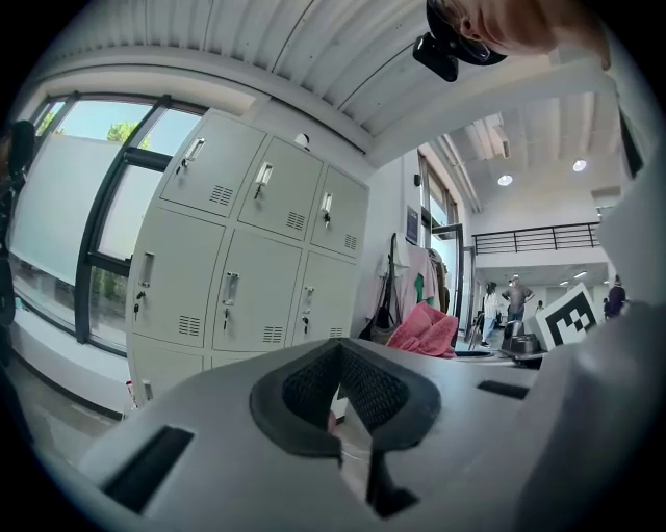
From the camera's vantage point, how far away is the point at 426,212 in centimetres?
296.0

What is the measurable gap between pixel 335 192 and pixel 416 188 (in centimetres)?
238.3

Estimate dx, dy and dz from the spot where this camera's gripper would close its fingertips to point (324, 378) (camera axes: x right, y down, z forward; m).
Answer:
(-0.014, 0.015, -0.028)

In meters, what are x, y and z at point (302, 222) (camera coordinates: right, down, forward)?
(-0.139, -0.177, 0.653)

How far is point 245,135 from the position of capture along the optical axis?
508mm

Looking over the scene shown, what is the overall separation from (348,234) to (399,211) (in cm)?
152.4

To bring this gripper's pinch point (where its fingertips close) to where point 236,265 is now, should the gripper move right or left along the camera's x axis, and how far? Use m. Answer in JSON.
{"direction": "left", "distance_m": 0.354}

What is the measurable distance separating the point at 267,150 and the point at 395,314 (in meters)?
1.402

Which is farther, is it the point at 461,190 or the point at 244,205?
the point at 461,190

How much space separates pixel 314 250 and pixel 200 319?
51.3 cm

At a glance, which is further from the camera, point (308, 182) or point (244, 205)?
point (308, 182)

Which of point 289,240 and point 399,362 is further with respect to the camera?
point 289,240

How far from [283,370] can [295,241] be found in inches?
23.58

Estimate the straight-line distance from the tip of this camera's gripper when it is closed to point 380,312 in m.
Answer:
1.237

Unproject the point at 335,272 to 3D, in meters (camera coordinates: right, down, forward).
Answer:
(0.003, 0.041, 0.738)

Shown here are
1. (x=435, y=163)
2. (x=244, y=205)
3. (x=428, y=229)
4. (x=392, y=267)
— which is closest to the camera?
(x=244, y=205)

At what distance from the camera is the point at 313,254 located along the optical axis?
678 millimetres

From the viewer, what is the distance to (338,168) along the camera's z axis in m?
0.785

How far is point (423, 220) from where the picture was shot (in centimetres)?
298.3

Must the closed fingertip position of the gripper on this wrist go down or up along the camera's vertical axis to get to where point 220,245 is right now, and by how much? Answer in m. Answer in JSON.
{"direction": "up", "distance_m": 0.117}

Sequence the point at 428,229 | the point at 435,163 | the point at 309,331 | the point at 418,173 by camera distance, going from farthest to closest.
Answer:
the point at 435,163
the point at 428,229
the point at 418,173
the point at 309,331

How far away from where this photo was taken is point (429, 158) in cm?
348.0

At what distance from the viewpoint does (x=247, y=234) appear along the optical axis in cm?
52.5

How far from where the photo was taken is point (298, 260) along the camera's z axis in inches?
25.02

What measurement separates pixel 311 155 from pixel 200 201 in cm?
54.8

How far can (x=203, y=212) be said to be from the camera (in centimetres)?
43.9

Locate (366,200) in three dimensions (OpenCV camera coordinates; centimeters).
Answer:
(19.2, -38.7, 89.5)
